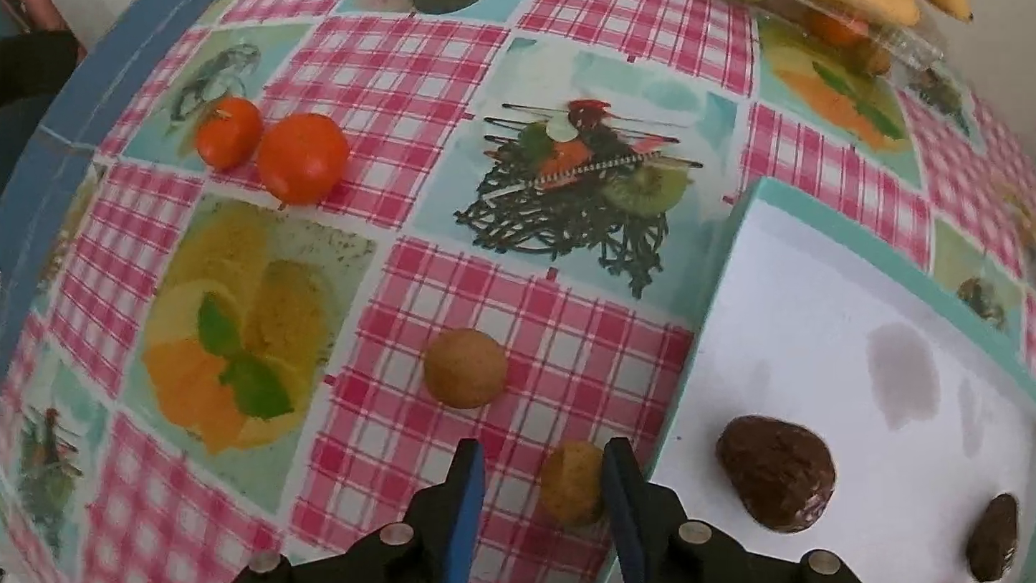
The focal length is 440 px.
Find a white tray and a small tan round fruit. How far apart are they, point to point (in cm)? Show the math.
White tray: pixel (805, 290), depth: about 15.6 cm
Small tan round fruit: pixel (463, 365), depth: about 13.0 cm
Offset in the image plane: about 13.5 cm
Depth offset = 15.6 - 13.0 = 2.6 cm
Distance = sqrt(offset in the image plane^2 + depth offset^2) = sqrt(13.5^2 + 2.6^2) = 13.7 cm
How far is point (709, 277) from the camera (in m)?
0.159
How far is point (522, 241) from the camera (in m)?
0.161
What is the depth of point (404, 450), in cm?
14.4
